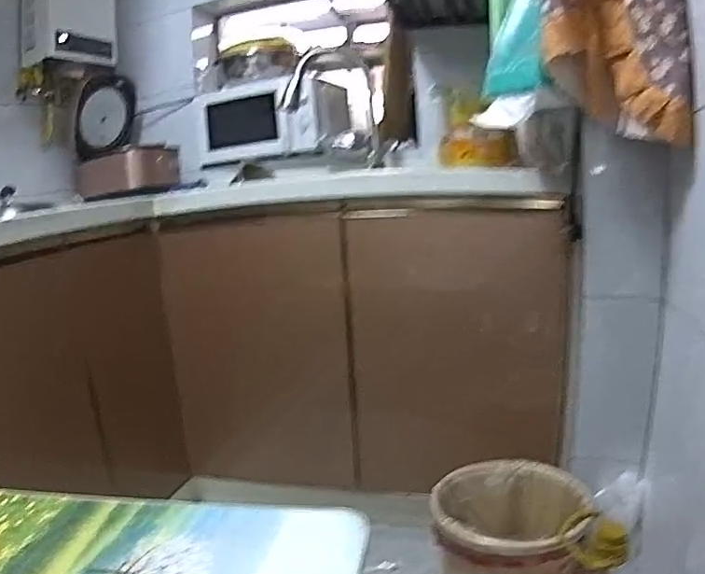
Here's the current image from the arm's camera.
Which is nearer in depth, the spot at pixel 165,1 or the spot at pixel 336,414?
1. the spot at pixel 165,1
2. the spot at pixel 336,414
2

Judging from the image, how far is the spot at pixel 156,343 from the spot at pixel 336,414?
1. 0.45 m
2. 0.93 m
1

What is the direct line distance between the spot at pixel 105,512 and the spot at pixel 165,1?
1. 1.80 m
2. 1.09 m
1

